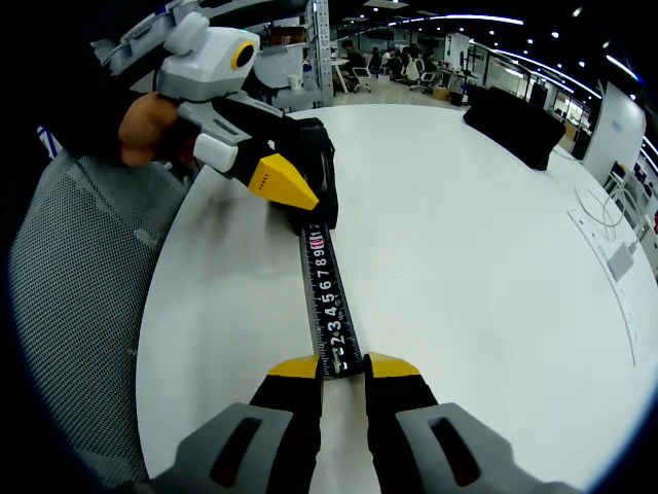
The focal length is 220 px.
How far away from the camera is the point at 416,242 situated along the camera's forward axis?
0.578 feet

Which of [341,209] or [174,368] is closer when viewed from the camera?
[174,368]

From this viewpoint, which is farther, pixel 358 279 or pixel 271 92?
pixel 271 92

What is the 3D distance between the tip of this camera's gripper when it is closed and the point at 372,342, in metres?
0.020

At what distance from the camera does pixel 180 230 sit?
0.689 feet

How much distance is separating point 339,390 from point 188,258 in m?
0.182

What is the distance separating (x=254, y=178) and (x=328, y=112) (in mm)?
383

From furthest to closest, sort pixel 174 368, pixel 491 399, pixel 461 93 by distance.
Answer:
pixel 461 93 > pixel 174 368 > pixel 491 399

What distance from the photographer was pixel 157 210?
0.699 ft

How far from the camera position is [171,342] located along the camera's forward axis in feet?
0.422

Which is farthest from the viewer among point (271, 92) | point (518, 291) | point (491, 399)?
point (271, 92)

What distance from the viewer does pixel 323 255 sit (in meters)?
0.157

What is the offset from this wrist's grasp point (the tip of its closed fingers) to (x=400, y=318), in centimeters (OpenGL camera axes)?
(3.8, 1.8, -1.2)

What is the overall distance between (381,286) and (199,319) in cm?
14.4

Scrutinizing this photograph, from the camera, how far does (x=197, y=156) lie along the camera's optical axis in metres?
0.125

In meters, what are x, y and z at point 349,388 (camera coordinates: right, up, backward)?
(0.007, -0.080, -0.111)

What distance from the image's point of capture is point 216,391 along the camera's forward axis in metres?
0.109

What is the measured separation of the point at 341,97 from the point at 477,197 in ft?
12.889

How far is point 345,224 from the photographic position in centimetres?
19.3

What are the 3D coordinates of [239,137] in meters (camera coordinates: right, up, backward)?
(-0.070, 0.082, -0.128)

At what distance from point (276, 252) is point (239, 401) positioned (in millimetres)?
121

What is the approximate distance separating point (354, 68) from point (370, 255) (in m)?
4.267

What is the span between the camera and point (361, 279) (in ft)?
0.520

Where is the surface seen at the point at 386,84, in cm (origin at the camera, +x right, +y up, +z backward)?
(109.2, 375.2, -373.2)

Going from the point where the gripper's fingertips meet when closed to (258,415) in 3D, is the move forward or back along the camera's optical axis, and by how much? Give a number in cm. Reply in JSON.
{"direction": "back", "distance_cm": 7.3}

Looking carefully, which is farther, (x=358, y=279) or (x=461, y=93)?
(x=461, y=93)

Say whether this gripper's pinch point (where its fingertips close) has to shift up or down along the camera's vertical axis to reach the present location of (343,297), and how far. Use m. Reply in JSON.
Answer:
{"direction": "up", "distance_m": 0.033}
